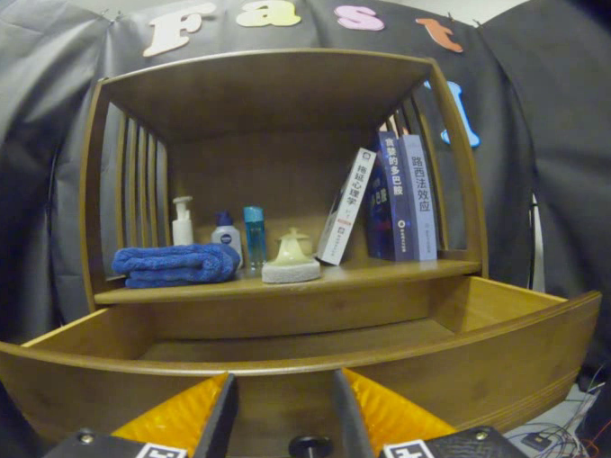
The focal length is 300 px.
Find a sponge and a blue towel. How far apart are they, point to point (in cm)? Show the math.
Sponge: pixel (295, 273), depth ≈ 34.7 cm
Blue towel: pixel (184, 264), depth ≈ 38.0 cm
Offset in the image plane ≈ 15.0 cm
Depth offset = 38.0 - 34.7 = 3.3 cm
Straight-line distance = sqrt(offset in the image plane^2 + depth offset^2) = sqrt(15.0^2 + 3.3^2) = 15.4 cm
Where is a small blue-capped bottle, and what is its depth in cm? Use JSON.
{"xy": [251, 214], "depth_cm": 58.8}
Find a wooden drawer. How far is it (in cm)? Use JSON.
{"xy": [475, 349], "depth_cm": 14.8}
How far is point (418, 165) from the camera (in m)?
0.444
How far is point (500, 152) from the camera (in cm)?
73.3
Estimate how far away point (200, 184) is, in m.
0.670
